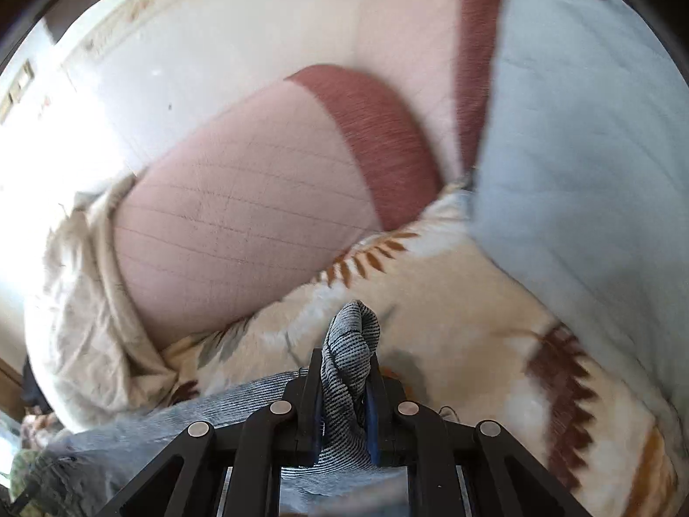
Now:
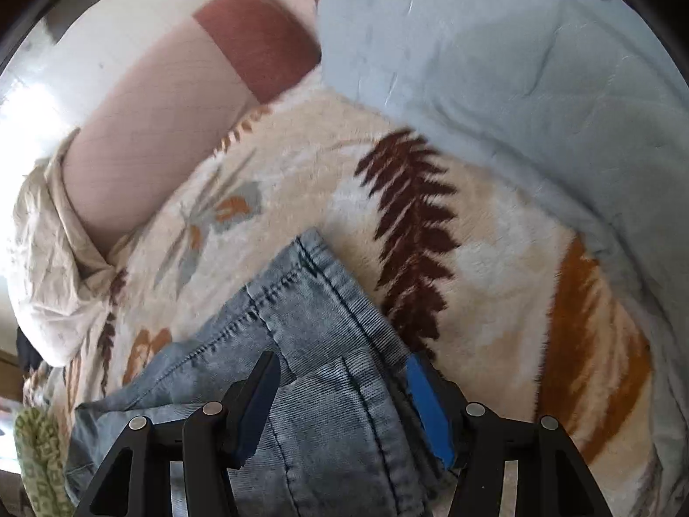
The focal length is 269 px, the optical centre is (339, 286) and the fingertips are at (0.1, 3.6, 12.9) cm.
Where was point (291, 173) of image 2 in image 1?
[457, 362]
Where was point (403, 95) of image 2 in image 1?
[573, 292]
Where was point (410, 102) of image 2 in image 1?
[578, 304]
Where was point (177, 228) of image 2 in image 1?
[282, 368]
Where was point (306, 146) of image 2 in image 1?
[465, 324]
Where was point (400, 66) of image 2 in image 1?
[574, 259]
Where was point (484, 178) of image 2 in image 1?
[614, 383]
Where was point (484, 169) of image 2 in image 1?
[615, 376]
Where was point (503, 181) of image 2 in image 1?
[624, 385]
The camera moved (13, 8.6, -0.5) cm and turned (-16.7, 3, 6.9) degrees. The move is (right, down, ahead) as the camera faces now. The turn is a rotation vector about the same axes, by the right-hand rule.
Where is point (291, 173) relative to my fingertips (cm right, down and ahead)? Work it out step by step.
Match in image 1: (457, 362)
Lens distortion: too large to triangulate
Estimated depth ≈ 21.8 cm
Right of the camera ≈ -4.3 cm
Down from the camera ≈ -9.9 cm
From the fingertips = (right, down, depth) - fingertips = (-4.3, -9.9, 21.8) - (0.1, 3.6, 12.9) = (-4.4, -13.5, 8.9) cm
Between the fingers? no
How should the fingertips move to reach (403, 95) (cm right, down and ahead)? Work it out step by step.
Match in image 1: (573, 292)
Lens distortion: too large to triangulate
Estimated depth ≈ 15.7 cm
Right of the camera ≈ 4.7 cm
Down from the camera ≈ -14.1 cm
From the fingertips = (right, down, depth) - fingertips = (4.7, -14.1, 15.7) - (0.1, 3.6, 12.9) = (4.6, -17.7, 2.8) cm
Between the fingers? no
